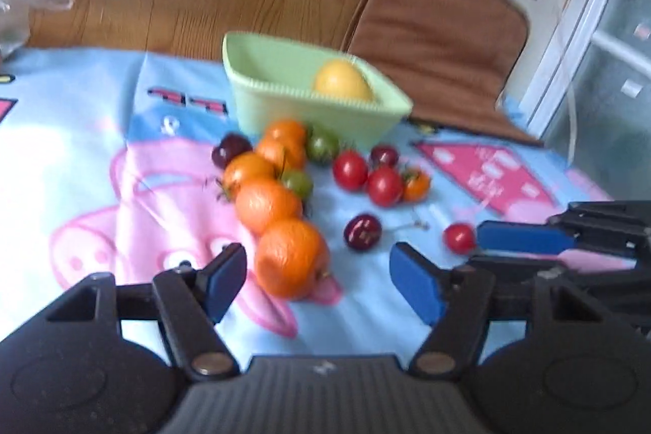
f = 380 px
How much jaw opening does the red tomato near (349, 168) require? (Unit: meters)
Probably around 0.026 meters.
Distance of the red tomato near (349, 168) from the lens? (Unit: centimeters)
Its depth is about 27.8 centimeters.
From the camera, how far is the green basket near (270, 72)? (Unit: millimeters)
Estimated at 426 millimeters.
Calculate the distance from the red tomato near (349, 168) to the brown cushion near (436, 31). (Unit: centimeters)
About 39.2 centimeters, straight-line.
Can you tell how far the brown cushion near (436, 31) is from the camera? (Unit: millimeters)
Roughly 562 millimeters from the viewpoint.
